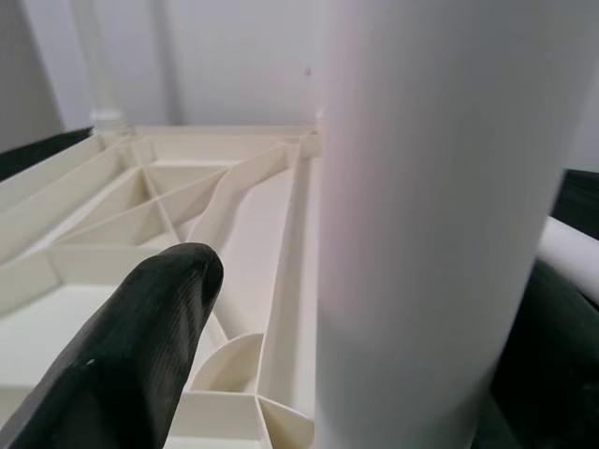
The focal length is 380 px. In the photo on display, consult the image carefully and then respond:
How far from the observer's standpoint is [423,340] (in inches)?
2.45

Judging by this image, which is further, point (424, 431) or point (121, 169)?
point (121, 169)

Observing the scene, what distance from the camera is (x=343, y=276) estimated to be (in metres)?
0.066

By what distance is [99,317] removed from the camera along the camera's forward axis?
0.062 metres

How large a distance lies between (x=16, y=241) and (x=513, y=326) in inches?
14.41

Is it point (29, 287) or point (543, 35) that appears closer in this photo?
point (543, 35)

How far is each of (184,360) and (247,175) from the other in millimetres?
386

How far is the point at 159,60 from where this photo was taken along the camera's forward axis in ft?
1.907

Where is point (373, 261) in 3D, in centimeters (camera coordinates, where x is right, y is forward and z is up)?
(1.2, 6.1, -0.7)

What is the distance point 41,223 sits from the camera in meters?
0.339

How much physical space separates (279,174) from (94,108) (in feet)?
0.935

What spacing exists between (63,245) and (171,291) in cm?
27.2

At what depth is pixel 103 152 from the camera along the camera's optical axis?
1.572 ft

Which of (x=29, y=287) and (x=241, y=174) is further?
(x=241, y=174)

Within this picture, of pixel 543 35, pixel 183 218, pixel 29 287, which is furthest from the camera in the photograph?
pixel 183 218

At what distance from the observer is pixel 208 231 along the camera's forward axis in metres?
0.337

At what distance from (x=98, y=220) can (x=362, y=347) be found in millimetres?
332

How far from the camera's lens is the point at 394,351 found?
64 millimetres

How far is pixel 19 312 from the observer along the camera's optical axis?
0.829 feet

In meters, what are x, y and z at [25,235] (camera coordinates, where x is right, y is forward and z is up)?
(-0.234, 0.320, -0.016)

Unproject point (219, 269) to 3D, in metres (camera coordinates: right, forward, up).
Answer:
(-0.020, 0.092, -0.013)

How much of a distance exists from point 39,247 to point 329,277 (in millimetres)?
321

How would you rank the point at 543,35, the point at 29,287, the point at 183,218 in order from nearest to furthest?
1. the point at 543,35
2. the point at 29,287
3. the point at 183,218
